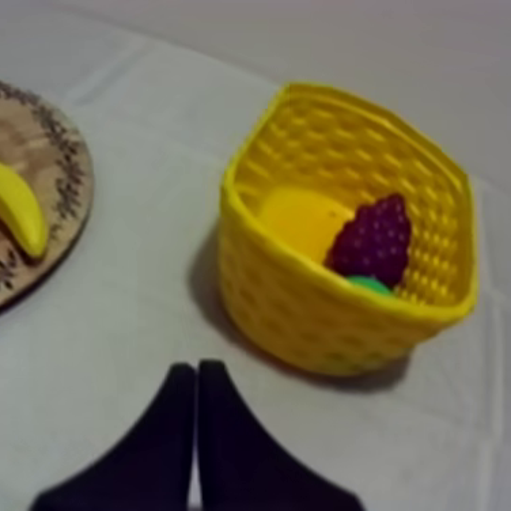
Input: To drag the red fruit @ x=368, y=253 toward the middle of the image, which side of it do you hold, left or right?
Output: Left.
Input: On a centred gripper, which side is a bumper pad against the red fruit @ x=368, y=253 least needed, right or left?
Output: Left.
